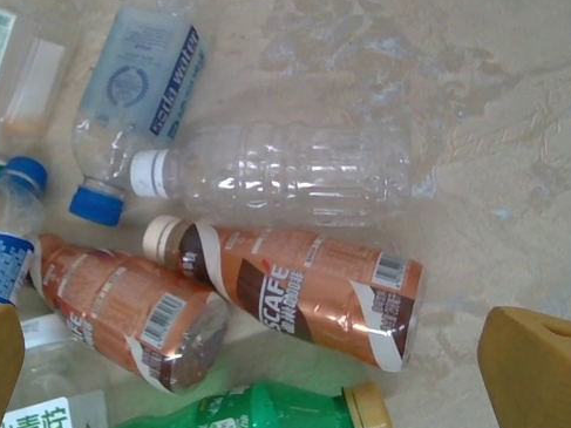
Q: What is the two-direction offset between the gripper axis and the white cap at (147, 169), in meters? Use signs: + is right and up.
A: (-0.064, -0.059)
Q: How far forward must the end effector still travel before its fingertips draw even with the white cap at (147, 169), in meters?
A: 0.181
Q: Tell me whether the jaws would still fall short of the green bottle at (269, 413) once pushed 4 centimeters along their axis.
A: Yes.
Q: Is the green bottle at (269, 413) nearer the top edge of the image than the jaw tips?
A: No.
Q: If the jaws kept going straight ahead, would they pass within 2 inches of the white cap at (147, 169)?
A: No.
